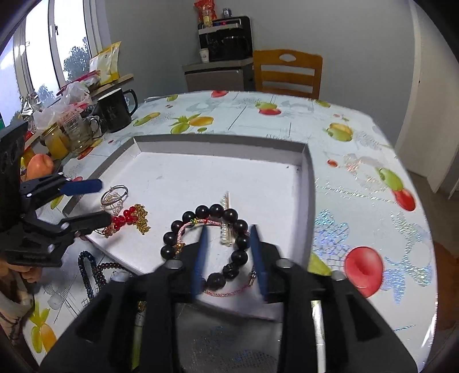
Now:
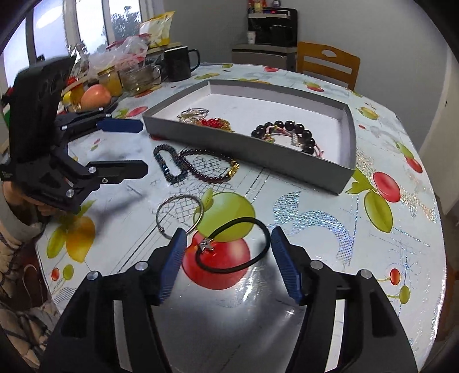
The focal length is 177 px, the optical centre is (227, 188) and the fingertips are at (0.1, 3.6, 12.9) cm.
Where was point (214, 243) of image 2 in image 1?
out of view
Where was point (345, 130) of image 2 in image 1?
[304, 190]
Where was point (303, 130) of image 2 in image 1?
[235, 220]
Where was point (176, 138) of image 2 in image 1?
[94, 243]
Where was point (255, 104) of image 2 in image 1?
[187, 163]
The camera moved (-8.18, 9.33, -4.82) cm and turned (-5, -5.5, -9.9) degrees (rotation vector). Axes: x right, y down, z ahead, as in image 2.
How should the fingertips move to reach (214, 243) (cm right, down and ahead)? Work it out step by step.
Same point in image 1: out of view, so can't triangulate
Estimated depth ≈ 13.8 cm
Right of the camera = (x − centre x) × depth / focal length = (214 − 227) × 13.8 / 177 = -1.0 cm
Down from the camera = (y − centre y) × depth / focal length = (243 − 188) × 13.8 / 177 = 4.3 cm
Offset = (right, down, depth) − fingertips = (-1.0, 4.3, 13.8) − (0.1, 3.6, 12.9) = (-1.1, 0.7, 0.9) cm
Between the fingers? maybe
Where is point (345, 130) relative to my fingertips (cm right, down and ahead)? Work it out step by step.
Same point in image 1: (304, 190)
Lens distortion: too large to triangulate
Estimated depth ≈ 20.8 cm
Right of the camera ≈ 17.5 cm
Down from the camera ≈ -8.5 cm
Offset = (right, down, depth) − fingertips = (17.5, -8.5, 20.8) − (0.1, 3.6, 12.9) = (17.4, -12.1, 7.9) cm
Between the fingers? no
